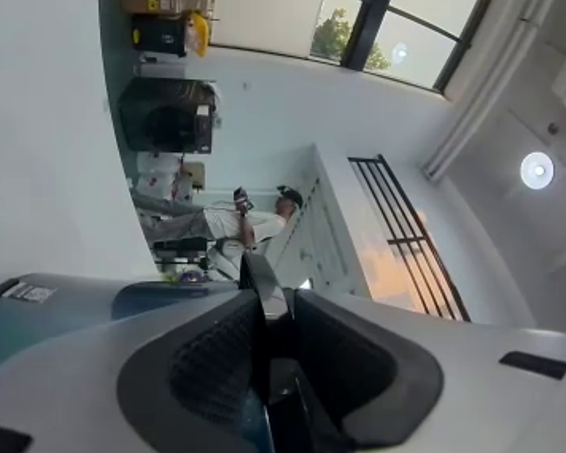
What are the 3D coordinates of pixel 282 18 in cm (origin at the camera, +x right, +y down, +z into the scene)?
(0.0, -239.0, 212.3)

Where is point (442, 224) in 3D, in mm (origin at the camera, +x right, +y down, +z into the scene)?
(2544, 66, 3494)

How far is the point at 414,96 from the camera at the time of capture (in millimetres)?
3001

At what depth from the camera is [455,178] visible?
3.855 meters

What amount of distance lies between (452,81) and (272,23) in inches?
123.46

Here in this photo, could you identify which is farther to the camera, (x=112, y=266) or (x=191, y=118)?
(x=191, y=118)

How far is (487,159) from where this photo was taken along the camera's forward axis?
3.747 m

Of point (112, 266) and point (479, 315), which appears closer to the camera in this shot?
point (112, 266)

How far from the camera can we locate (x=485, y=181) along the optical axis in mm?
3875

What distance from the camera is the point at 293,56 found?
252.4cm

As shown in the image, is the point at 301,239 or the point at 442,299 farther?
the point at 301,239

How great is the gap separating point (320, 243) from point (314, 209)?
65.1 cm

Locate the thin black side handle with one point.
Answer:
(290, 447)

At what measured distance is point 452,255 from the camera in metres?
3.167

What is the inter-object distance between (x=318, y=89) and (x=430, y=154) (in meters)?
2.793

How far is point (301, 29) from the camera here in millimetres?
2269

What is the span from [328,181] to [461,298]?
2380mm

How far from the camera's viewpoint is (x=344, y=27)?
7.568ft
